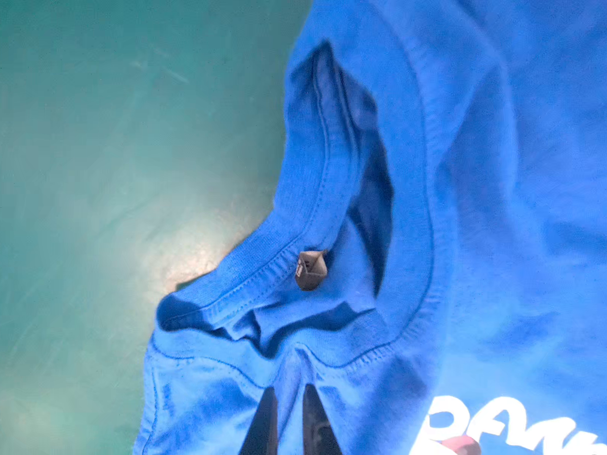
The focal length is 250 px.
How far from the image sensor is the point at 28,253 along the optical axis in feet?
0.402

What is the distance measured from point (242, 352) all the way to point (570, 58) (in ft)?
0.525

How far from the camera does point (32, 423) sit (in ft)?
0.494

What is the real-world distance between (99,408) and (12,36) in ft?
0.599

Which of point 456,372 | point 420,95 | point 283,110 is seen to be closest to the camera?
point 420,95

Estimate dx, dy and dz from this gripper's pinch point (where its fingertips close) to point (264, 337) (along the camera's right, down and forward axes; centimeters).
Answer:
(-1.2, -0.6, 2.2)

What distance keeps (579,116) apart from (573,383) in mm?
121

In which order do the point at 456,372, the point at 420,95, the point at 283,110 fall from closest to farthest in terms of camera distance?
the point at 420,95, the point at 283,110, the point at 456,372

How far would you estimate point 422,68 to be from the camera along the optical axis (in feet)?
0.273

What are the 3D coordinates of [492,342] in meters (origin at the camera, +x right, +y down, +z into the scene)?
(0.086, 0.050, 0.121)

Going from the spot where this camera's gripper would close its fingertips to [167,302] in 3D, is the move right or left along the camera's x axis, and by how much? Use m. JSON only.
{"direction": "left", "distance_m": 0.060}

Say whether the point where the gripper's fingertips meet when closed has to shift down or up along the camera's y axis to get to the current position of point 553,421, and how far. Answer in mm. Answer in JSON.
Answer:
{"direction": "down", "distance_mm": 44}

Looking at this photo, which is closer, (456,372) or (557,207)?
(557,207)

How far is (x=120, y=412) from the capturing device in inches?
5.76

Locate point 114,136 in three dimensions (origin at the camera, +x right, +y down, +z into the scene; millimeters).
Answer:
(-83, -37, 108)

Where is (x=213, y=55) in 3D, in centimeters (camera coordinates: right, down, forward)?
(-3.6, -6.4, 10.1)

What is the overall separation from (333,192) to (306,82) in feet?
0.129

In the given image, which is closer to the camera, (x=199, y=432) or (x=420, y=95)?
(x=420, y=95)

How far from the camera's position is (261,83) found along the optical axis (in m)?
0.103

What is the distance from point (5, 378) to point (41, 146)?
0.139 meters

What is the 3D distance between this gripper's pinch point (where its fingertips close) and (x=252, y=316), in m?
0.032

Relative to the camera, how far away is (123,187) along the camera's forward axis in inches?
4.48

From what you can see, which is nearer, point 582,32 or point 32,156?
point 582,32

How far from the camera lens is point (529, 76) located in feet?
0.300

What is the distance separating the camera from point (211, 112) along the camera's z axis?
0.106 m

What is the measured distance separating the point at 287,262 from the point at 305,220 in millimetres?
19

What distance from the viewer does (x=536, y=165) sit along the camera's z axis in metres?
0.097
